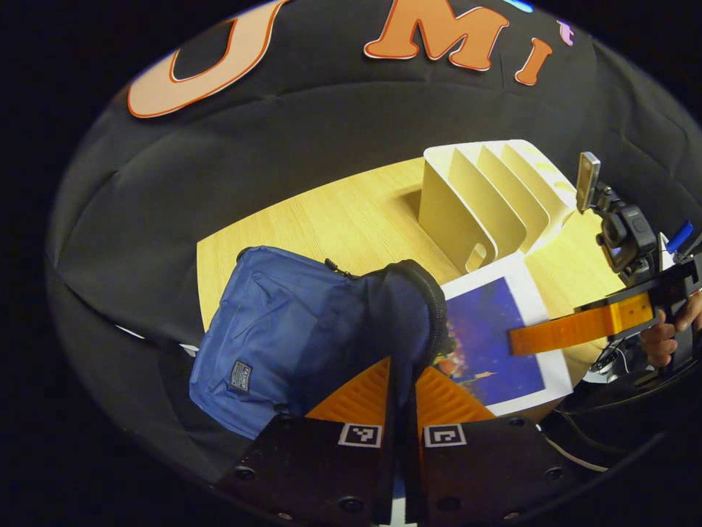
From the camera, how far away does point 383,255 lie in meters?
0.497

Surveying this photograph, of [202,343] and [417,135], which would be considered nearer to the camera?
[202,343]

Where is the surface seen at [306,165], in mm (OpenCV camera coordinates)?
(-124, -281, 547)

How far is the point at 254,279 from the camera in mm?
359

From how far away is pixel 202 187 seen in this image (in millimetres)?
448

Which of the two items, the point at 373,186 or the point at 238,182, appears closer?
the point at 238,182

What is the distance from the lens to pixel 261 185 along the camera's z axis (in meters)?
0.539

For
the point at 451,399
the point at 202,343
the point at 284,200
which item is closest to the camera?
the point at 451,399

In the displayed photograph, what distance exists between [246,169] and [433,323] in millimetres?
543

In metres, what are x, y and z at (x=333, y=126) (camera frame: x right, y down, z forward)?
(-0.056, -0.363, 0.466)

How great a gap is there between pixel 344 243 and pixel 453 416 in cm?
47.9

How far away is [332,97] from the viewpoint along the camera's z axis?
385mm

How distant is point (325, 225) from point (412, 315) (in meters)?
0.456

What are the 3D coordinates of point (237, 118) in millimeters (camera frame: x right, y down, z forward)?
(-249, -328, 346)

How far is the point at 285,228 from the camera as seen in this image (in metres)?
0.580

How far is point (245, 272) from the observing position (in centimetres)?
36.4

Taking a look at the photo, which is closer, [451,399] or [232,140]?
[451,399]

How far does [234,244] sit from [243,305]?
0.293 m

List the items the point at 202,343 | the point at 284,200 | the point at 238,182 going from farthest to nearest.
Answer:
the point at 284,200
the point at 238,182
the point at 202,343

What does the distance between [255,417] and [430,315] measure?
11.76 inches

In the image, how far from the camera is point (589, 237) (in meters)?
0.445

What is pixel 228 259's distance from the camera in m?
0.541

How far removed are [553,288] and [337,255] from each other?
517mm
